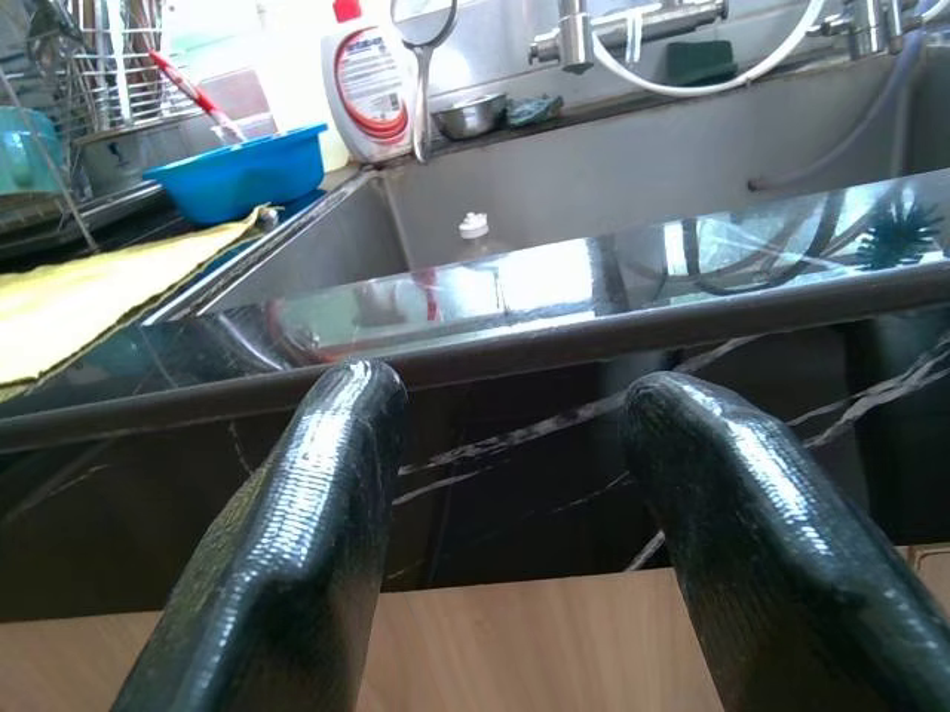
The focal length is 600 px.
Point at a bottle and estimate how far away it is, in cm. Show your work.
Location: (367, 77)
Edge pixels: (325, 81), (410, 81)
Span in pixels = 410 - 325 = 85 px
True span: about 8.7 cm
Depth = focal length * true span / span in pixels = 600 * 8.7 / 85 = 61.4 cm
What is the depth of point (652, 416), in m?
0.092
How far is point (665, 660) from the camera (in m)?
0.269
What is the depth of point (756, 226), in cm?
21.1
